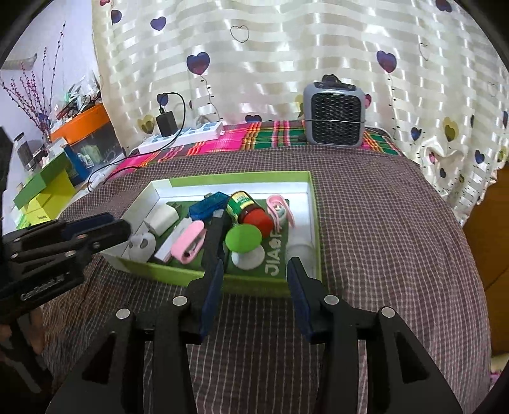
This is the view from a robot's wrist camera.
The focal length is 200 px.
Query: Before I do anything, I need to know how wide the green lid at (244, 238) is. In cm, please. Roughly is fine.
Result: 3
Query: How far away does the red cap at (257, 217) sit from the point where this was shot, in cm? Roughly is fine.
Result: 19
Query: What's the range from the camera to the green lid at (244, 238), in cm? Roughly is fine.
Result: 18
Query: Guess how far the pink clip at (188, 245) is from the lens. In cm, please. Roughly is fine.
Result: 19
